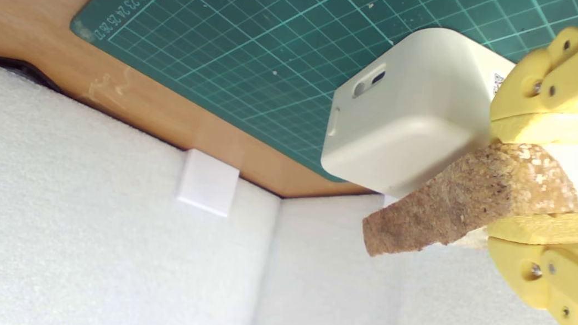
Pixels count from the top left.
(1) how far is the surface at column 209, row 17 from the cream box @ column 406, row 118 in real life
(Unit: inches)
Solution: 6
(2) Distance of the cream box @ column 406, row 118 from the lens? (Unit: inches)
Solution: 9
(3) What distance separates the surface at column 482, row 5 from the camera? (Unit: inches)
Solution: 8
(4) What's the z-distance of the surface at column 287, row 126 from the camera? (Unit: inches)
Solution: 15
